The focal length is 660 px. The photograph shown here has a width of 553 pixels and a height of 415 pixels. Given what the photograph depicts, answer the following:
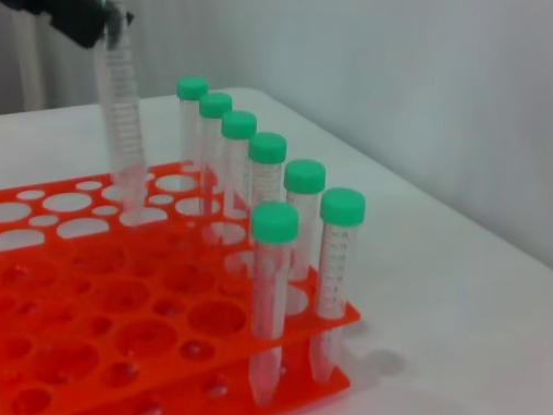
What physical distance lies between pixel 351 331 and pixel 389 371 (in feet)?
0.133

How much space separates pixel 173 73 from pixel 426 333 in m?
0.685

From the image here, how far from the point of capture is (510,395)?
0.401 m

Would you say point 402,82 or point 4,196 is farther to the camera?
point 402,82

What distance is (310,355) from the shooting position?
37.7 centimetres

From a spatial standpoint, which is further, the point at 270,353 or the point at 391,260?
the point at 391,260

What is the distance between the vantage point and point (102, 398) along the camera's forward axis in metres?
0.314

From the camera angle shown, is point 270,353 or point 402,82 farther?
point 402,82

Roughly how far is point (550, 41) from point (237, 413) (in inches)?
13.71

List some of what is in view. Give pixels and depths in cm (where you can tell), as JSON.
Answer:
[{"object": "rack", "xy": [94, 300], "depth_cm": 38.3}, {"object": "tube", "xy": [122, 114]}]

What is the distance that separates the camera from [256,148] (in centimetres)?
38.0

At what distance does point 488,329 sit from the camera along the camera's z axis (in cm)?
45.4

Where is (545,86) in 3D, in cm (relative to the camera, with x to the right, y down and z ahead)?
(20.5, -9.2, 50.1)

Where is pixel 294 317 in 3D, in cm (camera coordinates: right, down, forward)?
(1.0, 6.0, 36.0)

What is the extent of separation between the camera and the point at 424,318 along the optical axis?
459 mm

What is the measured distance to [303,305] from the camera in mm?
368

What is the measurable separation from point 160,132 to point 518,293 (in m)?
0.394

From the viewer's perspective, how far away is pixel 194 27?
0.921m
